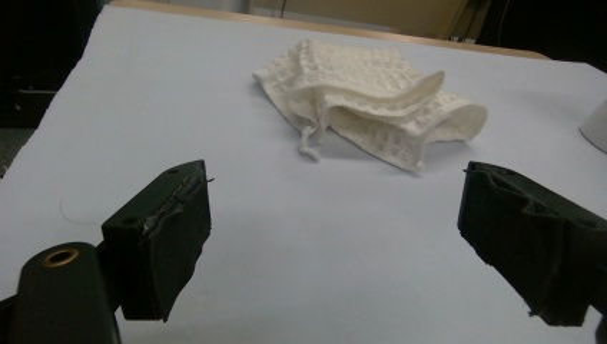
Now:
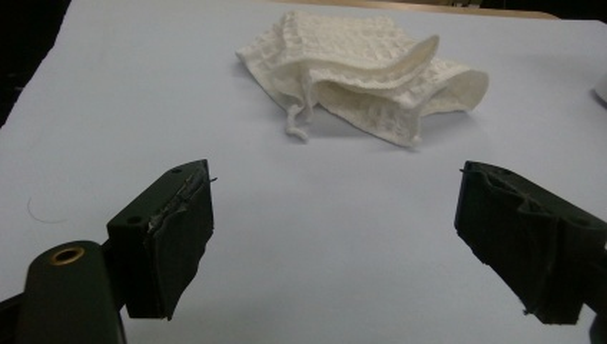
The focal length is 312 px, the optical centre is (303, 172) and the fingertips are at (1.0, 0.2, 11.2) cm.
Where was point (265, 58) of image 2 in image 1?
[281, 80]
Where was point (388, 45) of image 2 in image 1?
[396, 76]
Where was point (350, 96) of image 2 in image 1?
[358, 121]
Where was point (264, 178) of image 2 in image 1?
[277, 194]
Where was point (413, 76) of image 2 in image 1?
[419, 107]
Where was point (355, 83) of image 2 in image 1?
[366, 110]
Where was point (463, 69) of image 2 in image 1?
[465, 103]
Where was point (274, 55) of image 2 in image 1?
[289, 78]
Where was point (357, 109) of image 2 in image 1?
[365, 133]
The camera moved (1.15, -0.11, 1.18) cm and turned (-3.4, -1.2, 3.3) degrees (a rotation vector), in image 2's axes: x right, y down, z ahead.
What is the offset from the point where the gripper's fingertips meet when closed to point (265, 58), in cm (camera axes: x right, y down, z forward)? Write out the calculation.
Match in image 1: (281, 80)
Lens distortion: small
Without the rotation = (281, 80) rotated by (3.4, 1.2, -3.3) degrees = (281, 61)
Disparity in x = 281 - 265 = 16 px
Pixels from centre = 281 - 303 = -22 px
Depth = (focal length × move right - pixels from centre × move ahead) / disparity = (312 × 1.15 - (-22) × 1.18) / 16 = (358.8 - (-25.96)) / 16 = 384.76 / 16 = 24.0 cm
Right of the camera = (x - centre x) × depth / focal length = (265 - 303) × 24.0 / 312 = -2.9 cm
Down from the camera = (y - centre y) × depth / focal length = (58 - 172) × 24.0 / 312 = -8.8 cm
Offset = (right, down, depth) - fingertips = (-2.9, -8.8, 24.0) - (1.0, 0.2, 11.2) = (-3.9, -9.0, 12.8) cm
Between the fingers? no
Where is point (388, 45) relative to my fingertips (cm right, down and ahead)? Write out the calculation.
Match in image 1: (396, 76)
Lens distortion: small
Without the rotation = (396, 76) rotated by (3.4, 1.2, -3.3) degrees = (399, 49)
Disparity in x = 399 - 388 = 11 px
Pixels from centre = 399 - 303 = 96 px
Depth = (focal length × move right - pixels from centre × move ahead) / disparity = (312 × 1.15 - 96 × 1.18) / 11 = (358.8 - 113.28) / 11 = 245.52 / 11 = 22.3 cm
Right of the camera = (x - centre x) × depth / focal length = (388 - 303) × 22.3 / 312 = 6.1 cm
Down from the camera = (y - centre y) × depth / focal length = (45 - 172) × 22.3 / 312 = -9.1 cm
Offset = (right, down, depth) - fingertips = (6.1, -9.1, 22.3) - (1.0, 0.2, 11.2) = (5.1, -9.3, 11.1) cm
Between the fingers? no
